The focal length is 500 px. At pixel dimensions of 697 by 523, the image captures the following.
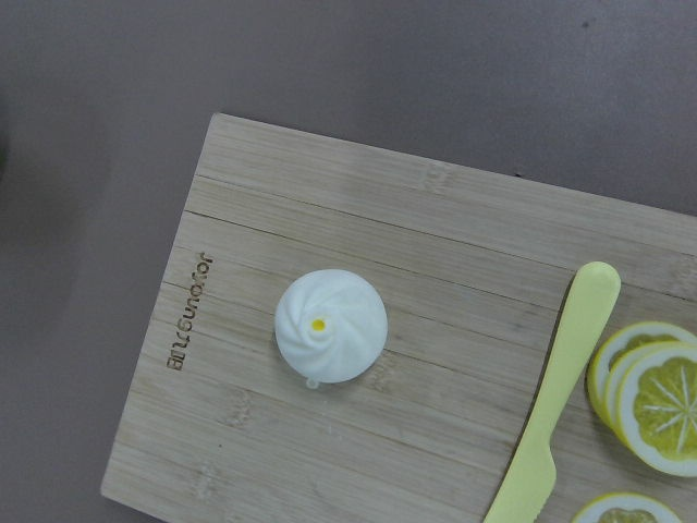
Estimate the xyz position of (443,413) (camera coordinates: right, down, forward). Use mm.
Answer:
(50, 81, 267)

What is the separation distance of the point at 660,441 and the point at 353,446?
0.489ft

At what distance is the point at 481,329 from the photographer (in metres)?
0.268

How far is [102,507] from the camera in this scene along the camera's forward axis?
311 mm

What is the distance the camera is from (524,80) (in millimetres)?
293

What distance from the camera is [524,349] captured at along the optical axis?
0.263 meters

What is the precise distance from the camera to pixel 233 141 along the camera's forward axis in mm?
305

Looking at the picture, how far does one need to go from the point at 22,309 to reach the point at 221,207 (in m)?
0.161

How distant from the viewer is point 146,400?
0.298 metres

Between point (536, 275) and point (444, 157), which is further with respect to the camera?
point (444, 157)

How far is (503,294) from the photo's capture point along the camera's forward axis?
10.54 inches

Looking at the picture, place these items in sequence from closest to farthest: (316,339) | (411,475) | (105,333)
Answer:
(316,339) → (411,475) → (105,333)

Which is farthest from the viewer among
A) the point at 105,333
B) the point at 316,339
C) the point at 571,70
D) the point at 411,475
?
the point at 105,333

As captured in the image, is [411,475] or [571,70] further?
[571,70]

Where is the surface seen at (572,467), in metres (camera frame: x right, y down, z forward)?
(0.112, 0.104, 0.252)

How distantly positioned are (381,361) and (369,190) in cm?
9.6

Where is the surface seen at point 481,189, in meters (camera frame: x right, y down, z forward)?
(0.072, -0.039, 0.276)

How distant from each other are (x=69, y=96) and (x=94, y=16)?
59 mm

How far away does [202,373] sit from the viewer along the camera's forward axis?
0.963 feet

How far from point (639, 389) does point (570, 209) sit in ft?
0.311

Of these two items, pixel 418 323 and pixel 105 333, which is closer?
pixel 418 323

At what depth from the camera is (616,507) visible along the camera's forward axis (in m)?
0.245

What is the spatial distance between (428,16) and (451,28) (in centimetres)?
1.6
